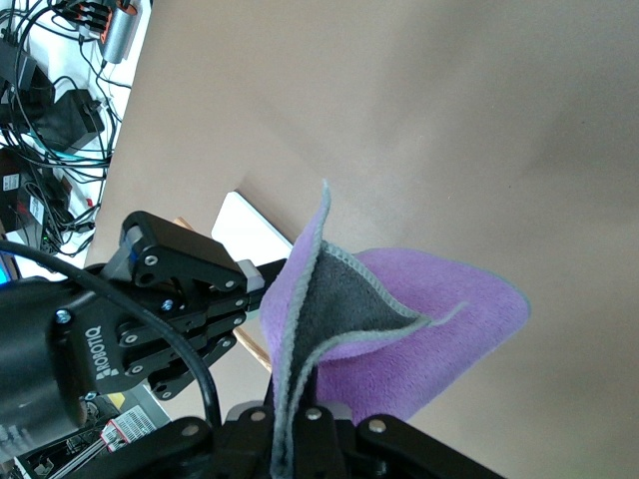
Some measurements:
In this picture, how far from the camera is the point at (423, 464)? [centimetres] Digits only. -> 9.2
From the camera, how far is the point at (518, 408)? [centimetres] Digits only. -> 46.1
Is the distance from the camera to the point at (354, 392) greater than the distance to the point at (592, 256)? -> No
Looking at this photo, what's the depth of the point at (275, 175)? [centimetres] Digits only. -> 53.7
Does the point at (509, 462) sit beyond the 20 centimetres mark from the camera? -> Yes
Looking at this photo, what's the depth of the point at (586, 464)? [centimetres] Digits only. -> 43.9
